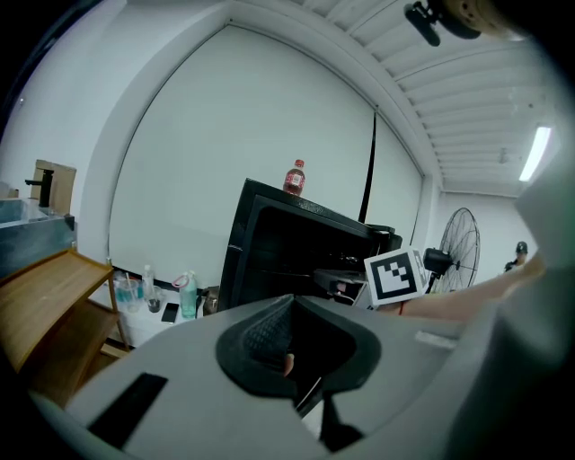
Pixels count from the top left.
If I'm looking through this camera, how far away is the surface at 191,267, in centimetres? 62.7 centimetres
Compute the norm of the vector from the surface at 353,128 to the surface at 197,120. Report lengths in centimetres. 123.3 centimetres
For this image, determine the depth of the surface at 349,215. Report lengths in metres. 1.075 metres
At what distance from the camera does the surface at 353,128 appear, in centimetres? 101.0 centimetres
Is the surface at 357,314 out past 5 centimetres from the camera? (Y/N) Y
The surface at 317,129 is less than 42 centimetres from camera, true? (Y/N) N
